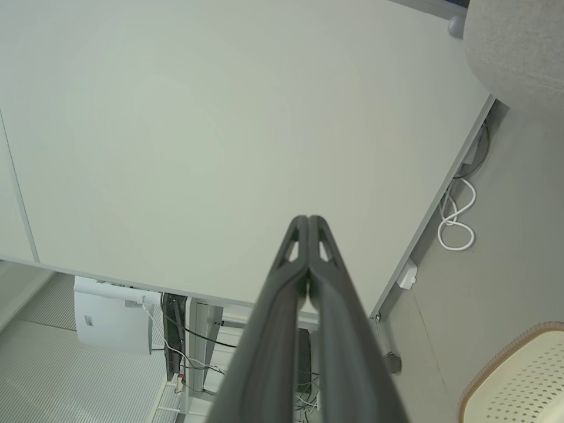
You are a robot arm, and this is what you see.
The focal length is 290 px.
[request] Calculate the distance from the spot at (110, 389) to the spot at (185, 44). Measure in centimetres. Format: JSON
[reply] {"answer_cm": 266.6}
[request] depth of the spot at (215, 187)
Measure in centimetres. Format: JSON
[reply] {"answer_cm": 81.4}
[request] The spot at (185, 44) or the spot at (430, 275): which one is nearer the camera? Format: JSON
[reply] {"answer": "spot at (185, 44)"}
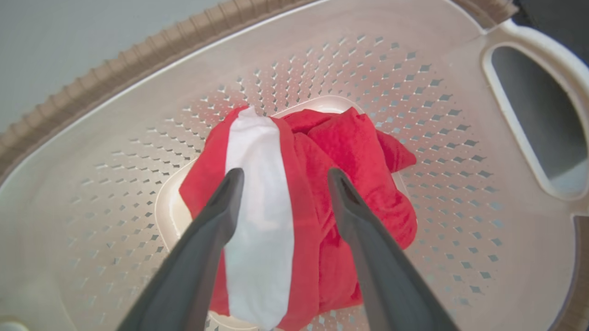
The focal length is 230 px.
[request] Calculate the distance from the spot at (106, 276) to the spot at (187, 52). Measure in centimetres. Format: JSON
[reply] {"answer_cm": 15.4}
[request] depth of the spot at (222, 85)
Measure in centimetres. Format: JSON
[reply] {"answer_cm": 15.1}
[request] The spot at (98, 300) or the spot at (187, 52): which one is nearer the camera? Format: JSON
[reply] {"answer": "spot at (187, 52)"}
